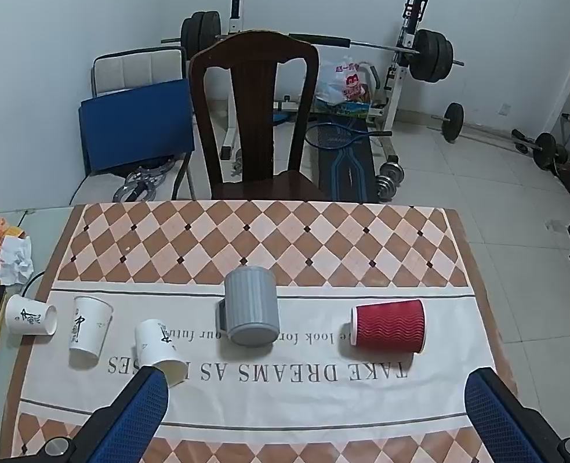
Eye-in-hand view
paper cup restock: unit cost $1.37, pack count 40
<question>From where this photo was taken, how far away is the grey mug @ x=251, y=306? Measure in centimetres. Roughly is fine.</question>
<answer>50 cm.</answer>
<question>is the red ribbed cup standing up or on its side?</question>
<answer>Lying on its side</answer>
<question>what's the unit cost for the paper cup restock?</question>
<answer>$1.37</answer>
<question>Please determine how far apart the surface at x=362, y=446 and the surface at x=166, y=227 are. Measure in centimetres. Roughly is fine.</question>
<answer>54 cm.</answer>
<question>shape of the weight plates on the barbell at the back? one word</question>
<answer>Round</answer>
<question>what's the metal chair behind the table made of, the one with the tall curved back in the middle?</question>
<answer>The tall-backed chair in the middle looks like dark wood, not metal.</answer>
